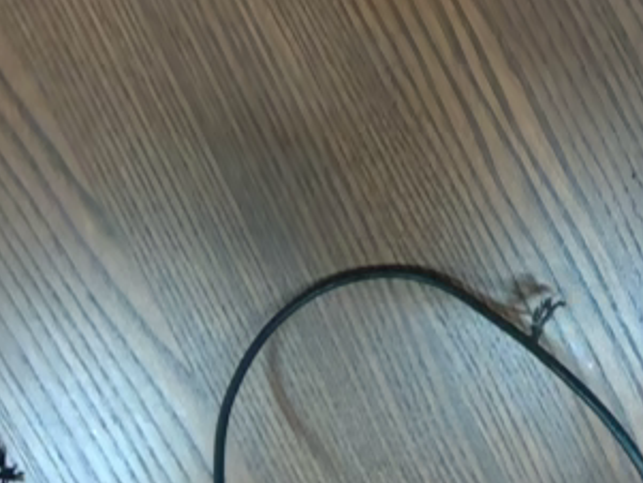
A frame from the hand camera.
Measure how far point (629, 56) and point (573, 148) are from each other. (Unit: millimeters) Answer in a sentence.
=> In the real scene, point (629, 56) and point (573, 148) are separated by 37 millimetres, point to point.
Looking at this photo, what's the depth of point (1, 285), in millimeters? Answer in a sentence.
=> The range from the camera to point (1, 285) is 286 millimetres.
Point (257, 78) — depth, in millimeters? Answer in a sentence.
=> Point (257, 78) sits 263 millimetres from the camera.
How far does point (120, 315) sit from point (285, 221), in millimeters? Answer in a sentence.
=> The vector from point (285, 221) to point (120, 315) has a length of 78 millimetres.
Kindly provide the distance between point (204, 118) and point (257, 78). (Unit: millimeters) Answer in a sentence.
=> A straight line from point (204, 118) to point (257, 78) would be 26 millimetres long.
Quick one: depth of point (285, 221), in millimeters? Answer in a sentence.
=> Point (285, 221) appears at a camera distance of 268 millimetres.
